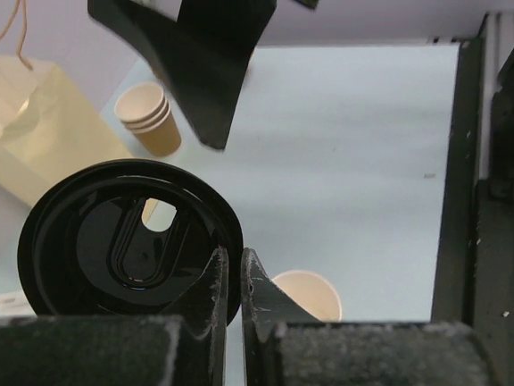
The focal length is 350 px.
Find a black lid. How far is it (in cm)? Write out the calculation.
Location: (90, 259)
Edge pixels: (21, 234), (242, 242)
Size in the image = √((242 - 21)² + (242 - 234)²) = 221 px
Actual size ≈ 8.7 cm
Depth = focal length × actual size / size in the image = 350 × 8.7 / 221 = 13.8 cm
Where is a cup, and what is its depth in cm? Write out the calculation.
Location: (306, 288)
Edge pixels: (288, 271), (341, 316)
Size in the image = √((341 - 288)² + (316 - 271)²) = 70 px
Actual size ≈ 7.4 cm
Depth = focal length × actual size / size in the image = 350 × 7.4 / 70 = 37.0 cm
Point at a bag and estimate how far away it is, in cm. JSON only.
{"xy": [25, 125], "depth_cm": 36.6}
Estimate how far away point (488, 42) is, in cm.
61.0
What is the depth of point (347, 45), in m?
0.712
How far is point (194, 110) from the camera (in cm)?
19.3
